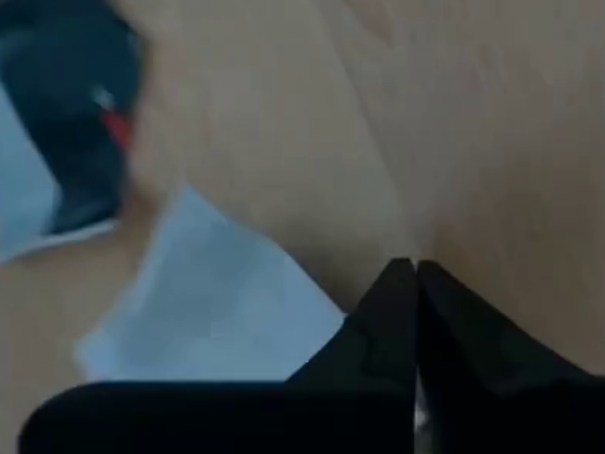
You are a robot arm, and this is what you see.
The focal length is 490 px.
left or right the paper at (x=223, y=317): left
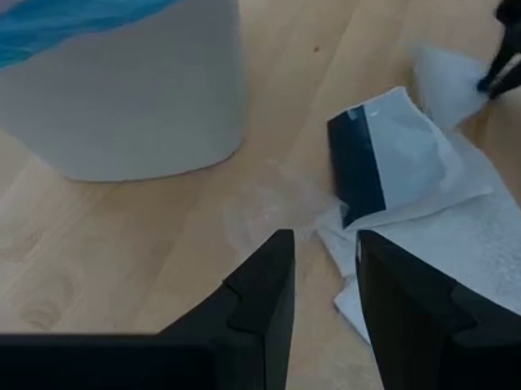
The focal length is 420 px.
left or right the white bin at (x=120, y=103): left
